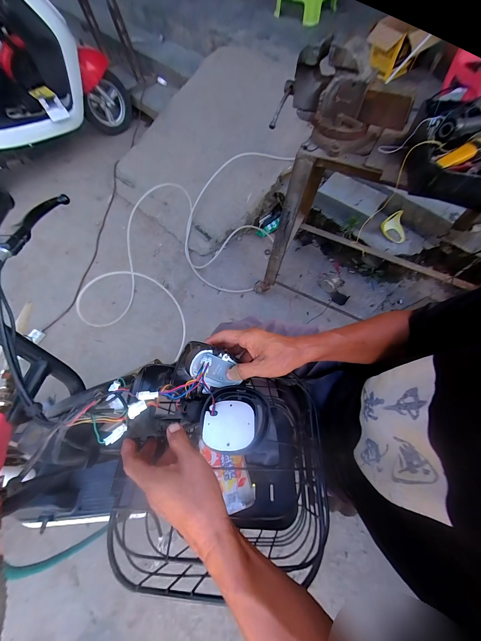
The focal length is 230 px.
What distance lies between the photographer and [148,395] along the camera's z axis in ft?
0.96

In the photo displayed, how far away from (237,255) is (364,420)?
1.21m

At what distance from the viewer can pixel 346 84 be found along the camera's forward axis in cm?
57.6

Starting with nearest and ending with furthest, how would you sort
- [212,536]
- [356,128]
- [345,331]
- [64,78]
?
[212,536] < [345,331] < [356,128] < [64,78]

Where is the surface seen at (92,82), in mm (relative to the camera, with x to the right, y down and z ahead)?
(-1046, -1686, 1611)

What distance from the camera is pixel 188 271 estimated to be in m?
1.40

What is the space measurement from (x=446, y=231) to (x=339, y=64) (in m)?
1.06

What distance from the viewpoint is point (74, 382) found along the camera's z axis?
346 millimetres

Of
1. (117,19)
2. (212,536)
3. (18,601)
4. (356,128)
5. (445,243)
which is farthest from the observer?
(117,19)

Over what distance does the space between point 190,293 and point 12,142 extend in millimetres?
1552

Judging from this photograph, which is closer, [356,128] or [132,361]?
[356,128]

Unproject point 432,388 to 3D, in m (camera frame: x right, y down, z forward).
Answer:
(0.211, 0.075, 0.250)

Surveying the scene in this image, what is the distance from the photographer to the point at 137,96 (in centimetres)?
179.5

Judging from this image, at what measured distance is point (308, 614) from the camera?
0.24m

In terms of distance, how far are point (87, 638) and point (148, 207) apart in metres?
1.99

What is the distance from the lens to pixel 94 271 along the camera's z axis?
1.42 metres

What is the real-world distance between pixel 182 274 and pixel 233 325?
89.9 cm

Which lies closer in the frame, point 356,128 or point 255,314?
point 356,128

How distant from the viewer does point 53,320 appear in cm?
133.2

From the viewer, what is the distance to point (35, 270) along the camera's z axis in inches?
56.11

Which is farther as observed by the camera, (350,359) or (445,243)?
(445,243)

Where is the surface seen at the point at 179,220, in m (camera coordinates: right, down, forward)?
(-0.386, -0.632, 1.435)

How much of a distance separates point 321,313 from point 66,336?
4.667 ft
